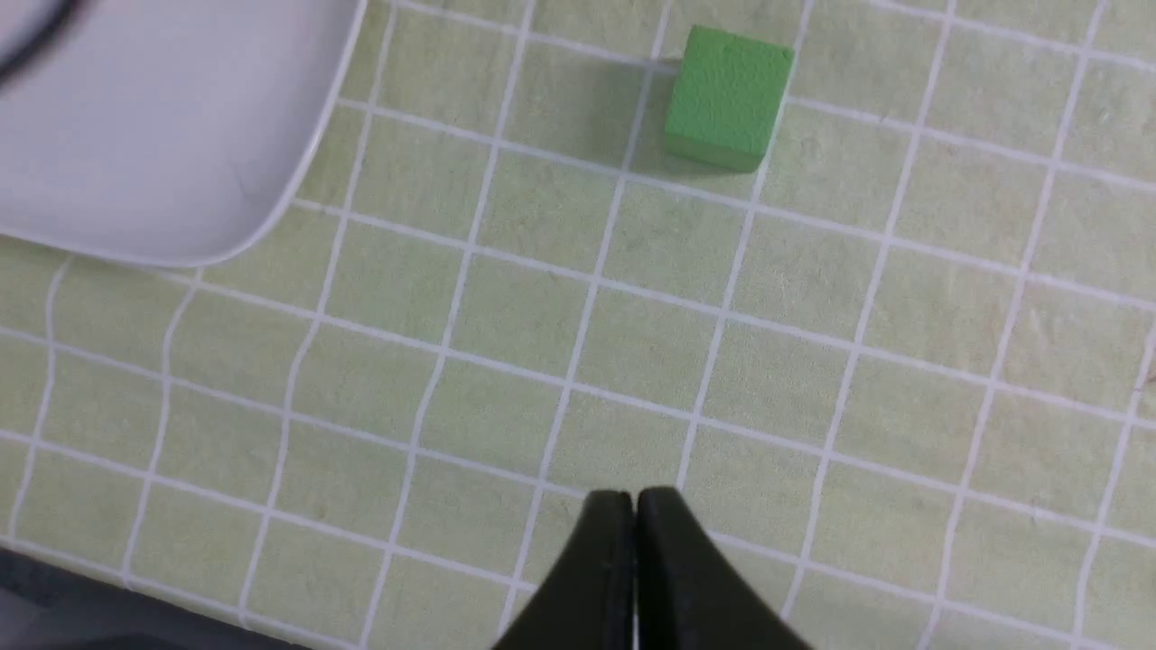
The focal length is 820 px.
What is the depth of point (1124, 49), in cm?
29.1
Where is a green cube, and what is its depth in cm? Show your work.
Position in the image: (736, 69)
Endpoints: (709, 164), (743, 37)
Size in the image = √((743 − 709)² + (164 − 37)²) = 131 px
Actual size ≈ 4.3 cm
Depth = focal length × actual size ÷ size in the image = 820 × 4.3 ÷ 131 = 26.9 cm
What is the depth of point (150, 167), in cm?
31.3
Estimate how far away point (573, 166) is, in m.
0.307
